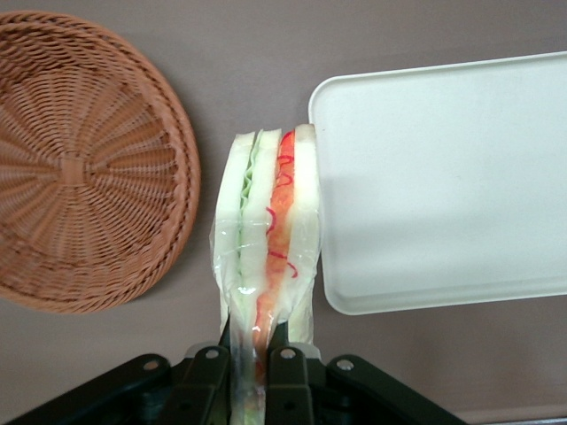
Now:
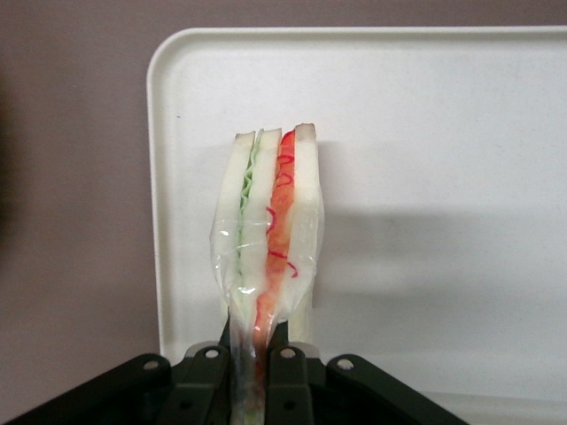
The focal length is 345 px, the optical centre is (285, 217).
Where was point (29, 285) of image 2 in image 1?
hidden
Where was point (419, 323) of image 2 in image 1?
[483, 239]
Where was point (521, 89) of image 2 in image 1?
[526, 89]
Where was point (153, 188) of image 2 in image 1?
hidden
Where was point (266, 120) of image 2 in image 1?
[378, 125]
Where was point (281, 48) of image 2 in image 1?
[384, 81]
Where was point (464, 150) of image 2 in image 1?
[498, 128]
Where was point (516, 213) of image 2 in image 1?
[532, 162]
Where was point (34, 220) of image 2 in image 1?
hidden
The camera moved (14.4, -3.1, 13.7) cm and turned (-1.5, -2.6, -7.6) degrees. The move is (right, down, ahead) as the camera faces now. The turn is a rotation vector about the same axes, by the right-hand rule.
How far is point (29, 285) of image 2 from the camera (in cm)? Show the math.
Same point in image 1: hidden, so can't triangulate
Depth ≈ 26.7 cm
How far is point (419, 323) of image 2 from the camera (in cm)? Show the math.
Same point in image 1: (483, 239)
Lens distortion: small
Without the rotation = (483, 239) rotated by (1.5, 2.6, 7.6) degrees = (500, 258)
Parallax in x = 500 - 419 = 81 px
Pixels from centre = 500 - 285 = 215 px
Depth = (focal length * move right - pixels from centre * move ahead) / parallax = (345 * 14.4 - 215 * 13.7) / 81 = (4968 - 2945.5) / 81 = 2022.5 / 81 = 25.0 cm
